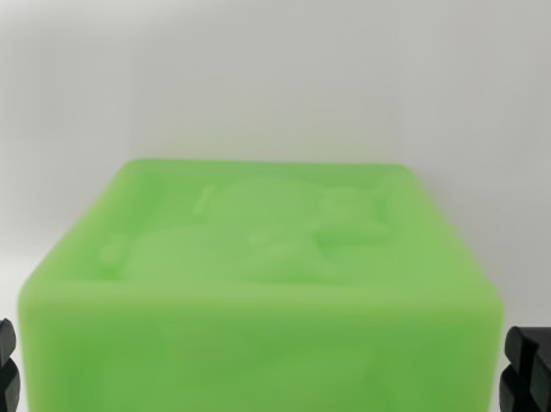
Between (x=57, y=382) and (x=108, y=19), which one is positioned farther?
(x=108, y=19)

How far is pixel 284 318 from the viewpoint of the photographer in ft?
0.227

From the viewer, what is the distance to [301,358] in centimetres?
7.1

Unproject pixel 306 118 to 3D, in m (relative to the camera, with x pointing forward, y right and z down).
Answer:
(0.115, 0.006, -0.017)

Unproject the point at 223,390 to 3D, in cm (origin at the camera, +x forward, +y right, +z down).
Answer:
(7.2, -0.6, 2.1)

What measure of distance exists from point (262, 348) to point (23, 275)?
0.074 metres

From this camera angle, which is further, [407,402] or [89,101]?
[89,101]

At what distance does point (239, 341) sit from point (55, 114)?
6.6 cm

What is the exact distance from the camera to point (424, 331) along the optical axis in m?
0.070

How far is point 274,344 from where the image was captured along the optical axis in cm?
7.0

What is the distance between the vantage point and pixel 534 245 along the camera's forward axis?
0.123m

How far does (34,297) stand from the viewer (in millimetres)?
69

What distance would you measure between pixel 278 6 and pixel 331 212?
3.9 cm

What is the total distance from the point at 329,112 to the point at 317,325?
0.179ft

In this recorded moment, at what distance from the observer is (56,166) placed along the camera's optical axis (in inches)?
4.63

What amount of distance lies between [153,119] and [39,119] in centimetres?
2.1

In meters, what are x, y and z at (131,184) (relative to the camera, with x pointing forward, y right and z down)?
(0.105, -0.025, -0.004)

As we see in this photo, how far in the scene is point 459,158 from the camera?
117 mm

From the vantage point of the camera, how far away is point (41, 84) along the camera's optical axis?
0.368ft

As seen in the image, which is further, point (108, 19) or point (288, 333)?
point (108, 19)
